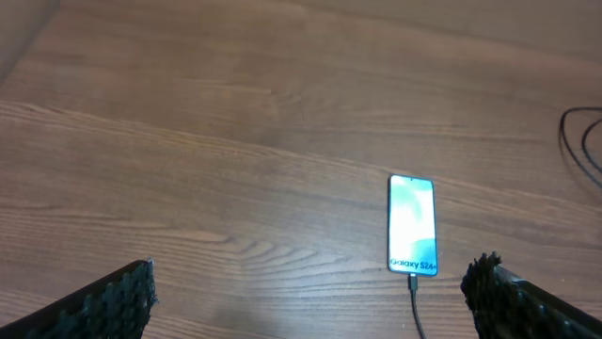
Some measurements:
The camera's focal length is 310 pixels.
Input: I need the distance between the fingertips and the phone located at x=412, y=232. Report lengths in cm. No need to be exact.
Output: 43
